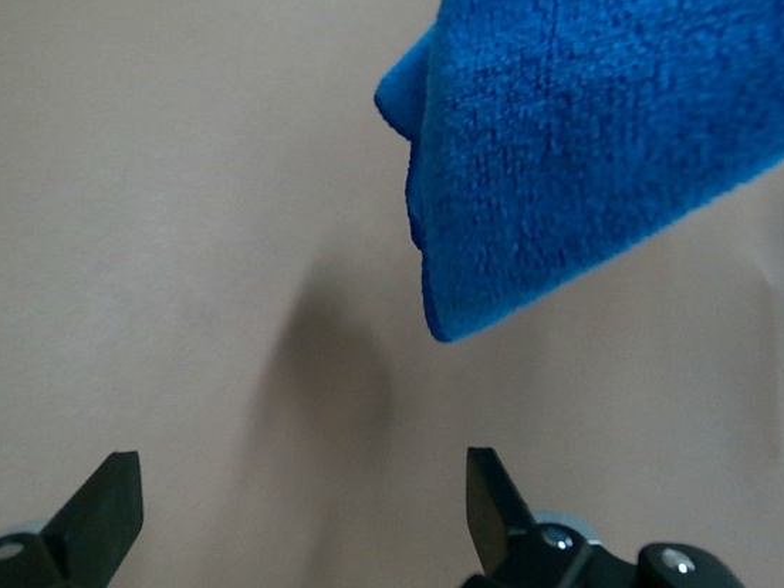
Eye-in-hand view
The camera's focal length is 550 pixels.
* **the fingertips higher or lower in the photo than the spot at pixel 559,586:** Higher
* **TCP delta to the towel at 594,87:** Right: 3.1 in, then up: 4.2 in, then back: 0.3 in
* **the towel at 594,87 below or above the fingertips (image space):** Above
